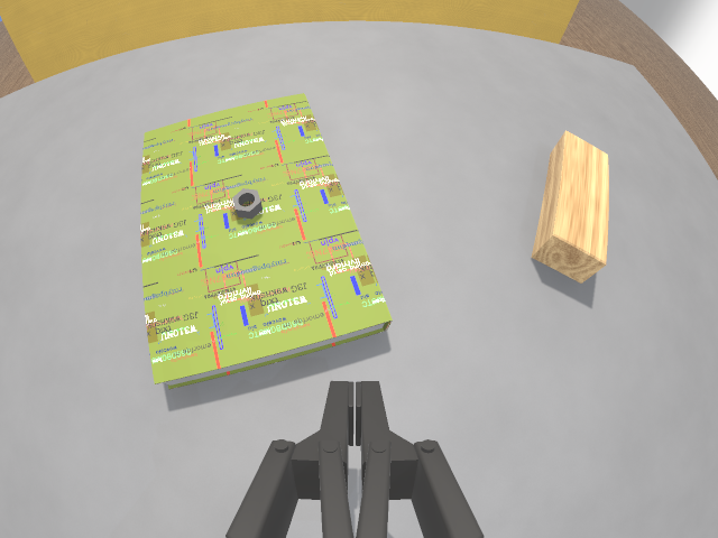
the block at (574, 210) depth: 22.5 cm.
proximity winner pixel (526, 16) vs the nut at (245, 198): The nut at (245, 198).
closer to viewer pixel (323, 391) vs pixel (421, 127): Pixel (323, 391).
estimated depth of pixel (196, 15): 48.4 cm.
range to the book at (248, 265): 20.2 cm.
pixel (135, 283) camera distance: 21.2 cm.
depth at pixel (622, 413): 19.7 cm.
